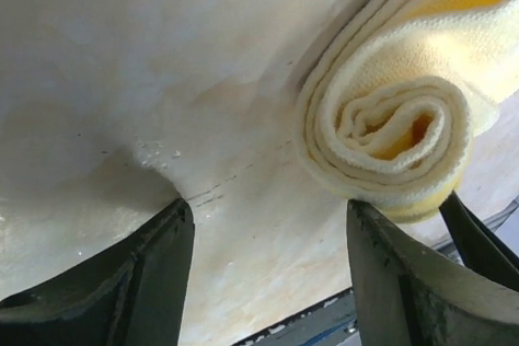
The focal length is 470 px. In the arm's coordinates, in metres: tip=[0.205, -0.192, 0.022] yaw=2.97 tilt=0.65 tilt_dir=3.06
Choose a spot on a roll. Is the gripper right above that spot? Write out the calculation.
Roll: at (392, 128)
Spot straight below the gripper: (236, 176)
Offset right in the image ≈ 0.037 m
Offset up in the image ≈ 0.024 m
Image right, in the arm's axes = (cos(yaw), sin(yaw)) = (cos(2.97), sin(2.97)) = (-0.985, 0.171)
Image up, in the arm's axes = (-sin(yaw), cos(yaw)) = (-0.171, -0.985)
Move = offset right × image right + offset up × image up = 0.037 × (-0.985, 0.171) + 0.024 × (-0.171, -0.985) = (-0.041, -0.017) m
Goal = tip + move = (0.205, -0.192) + (-0.041, -0.017) = (0.164, -0.209) m
Distance to move = √((-0.041)² + (-0.017)²) = 0.044 m
Lined up (within 0.02 m)? 0.044 ≥ 0.02, so no
